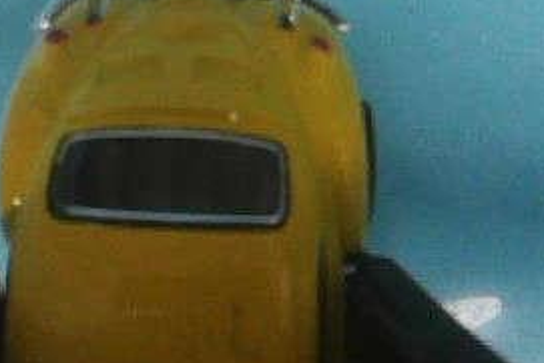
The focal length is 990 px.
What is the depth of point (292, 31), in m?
0.127
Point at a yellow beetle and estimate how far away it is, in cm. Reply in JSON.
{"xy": [185, 181], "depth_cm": 10.9}
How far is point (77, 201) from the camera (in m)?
0.107
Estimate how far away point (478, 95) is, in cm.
17.4
